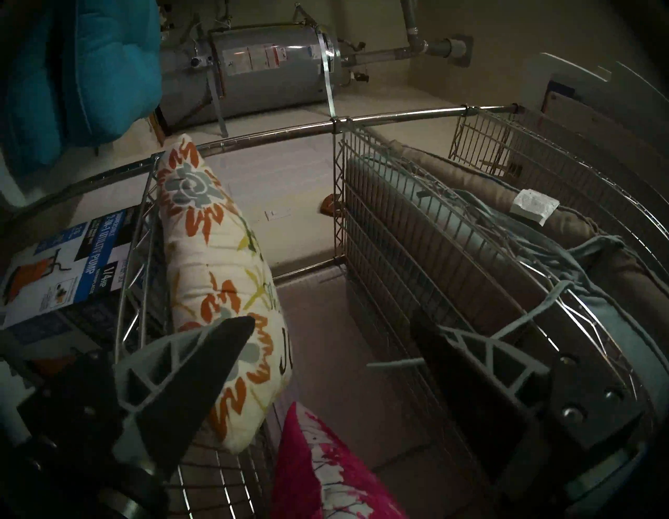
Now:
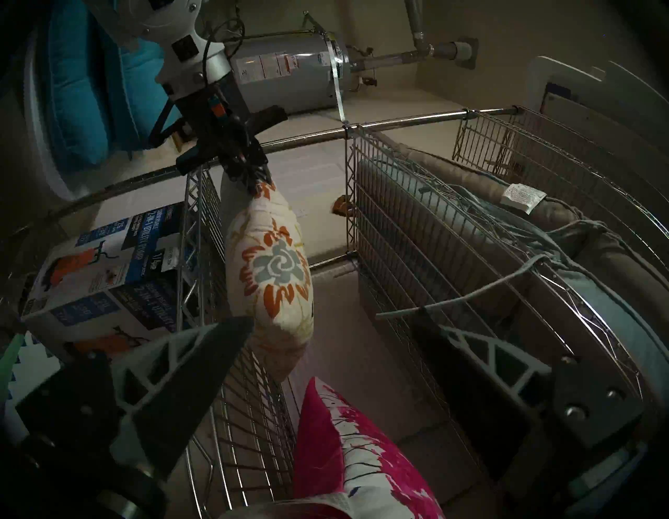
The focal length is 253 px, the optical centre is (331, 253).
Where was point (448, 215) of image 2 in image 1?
[450, 225]
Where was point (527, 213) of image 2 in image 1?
[541, 224]
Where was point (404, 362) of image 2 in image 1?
[394, 376]
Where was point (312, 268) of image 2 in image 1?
[296, 273]
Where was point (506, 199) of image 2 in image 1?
[516, 207]
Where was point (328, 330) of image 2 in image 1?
[313, 340]
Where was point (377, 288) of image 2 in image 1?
[366, 296]
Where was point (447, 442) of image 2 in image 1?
[439, 461]
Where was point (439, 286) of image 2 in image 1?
[436, 303]
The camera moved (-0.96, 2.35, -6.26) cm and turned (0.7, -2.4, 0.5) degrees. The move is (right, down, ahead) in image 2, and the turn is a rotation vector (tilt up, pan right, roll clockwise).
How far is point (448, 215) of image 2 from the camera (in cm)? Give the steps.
In image 1: (450, 225)
Lens distortion: small
Corrected for the turn = (450, 225) rotated by (-0.7, 2.4, -0.5) degrees = (463, 226)
Parallax in x = 463 - 448 = 15 px
Pixels from centre = 463 - 331 = 132 px
Depth = (focal length * move right - pixels from centre * move ahead) / parallax = (253 * (-0.96) - 132 * (-6.26)) / 15 = (-242.88 - (-826.32)) / 15 = 583.44 / 15 = 38.9 cm
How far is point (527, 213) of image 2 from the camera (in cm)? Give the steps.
In image 1: (541, 224)
Lens distortion: too large to triangulate
Depth ~ 35.1 cm
